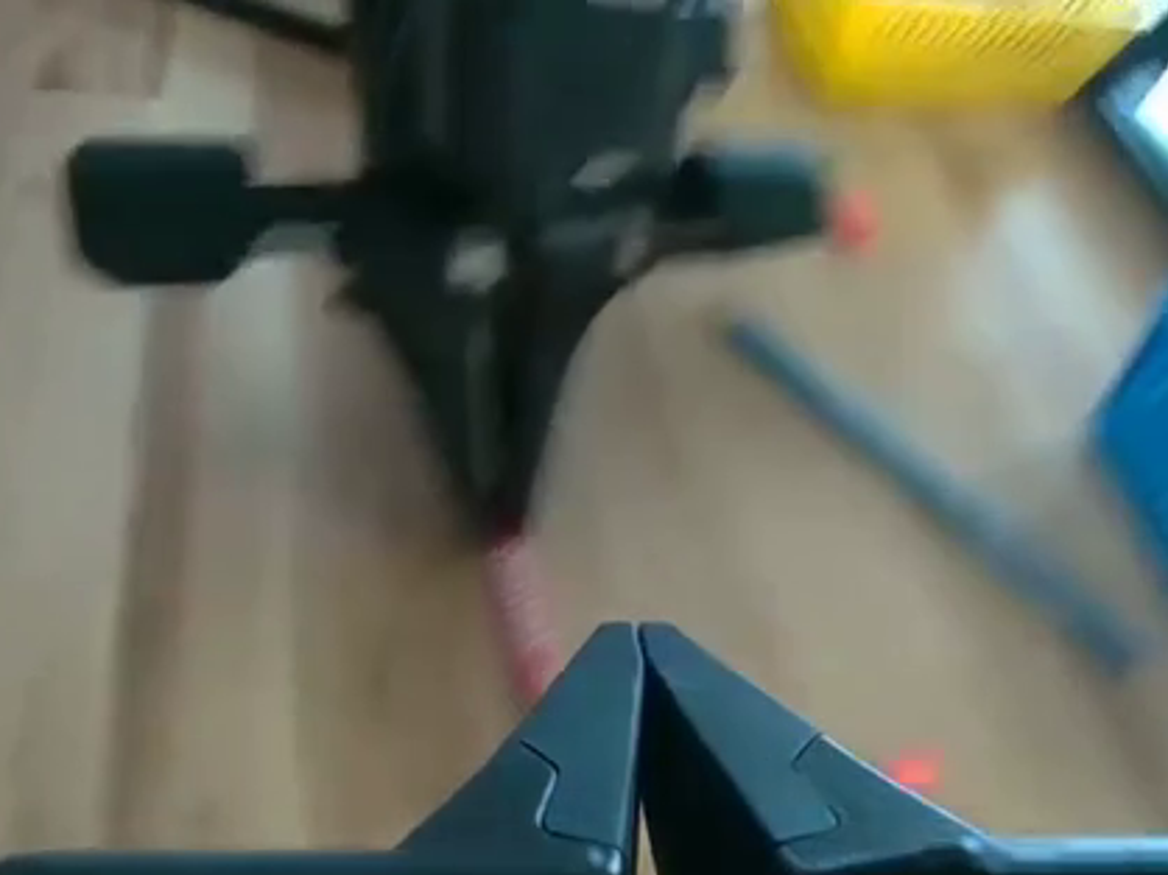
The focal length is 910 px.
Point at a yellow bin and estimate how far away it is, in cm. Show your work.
Position in the image: (881, 51)
Edges: (789, 53), (1116, 53)
Size in the image = 1116 - 789 = 327 px
Real size ~ 14.2 cm
Distance from the camera = focal length * real size / size in the image = 910 * 14.2 / 327 = 39.5 cm
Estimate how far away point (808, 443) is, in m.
0.290
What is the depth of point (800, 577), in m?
0.263
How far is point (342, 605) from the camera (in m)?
0.235
